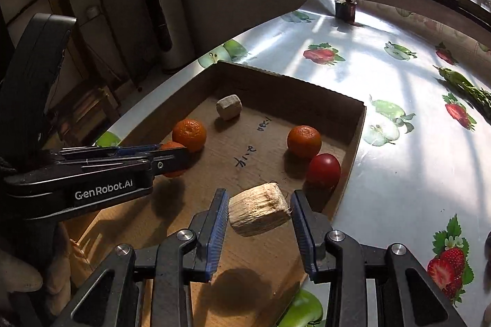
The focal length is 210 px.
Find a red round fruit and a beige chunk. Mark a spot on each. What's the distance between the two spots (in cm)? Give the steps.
Red round fruit: at (324, 170), depth ≈ 16.9 cm
Beige chunk: at (229, 107), depth ≈ 23.4 cm
Gap across the image ≈ 10.6 cm
Depth gap = 23.4 − 16.9 = 6.5 cm
Straight-line distance = √(gap across the image² + depth gap²) = √(10.6² + 6.5²) = 12.4 cm
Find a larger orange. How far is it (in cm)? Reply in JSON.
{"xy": [189, 135], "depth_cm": 20.1}
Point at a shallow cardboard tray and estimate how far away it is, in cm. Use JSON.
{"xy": [289, 84], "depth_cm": 23.8}
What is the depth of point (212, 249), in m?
0.076
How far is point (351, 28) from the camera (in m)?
0.434
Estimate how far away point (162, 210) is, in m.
0.179
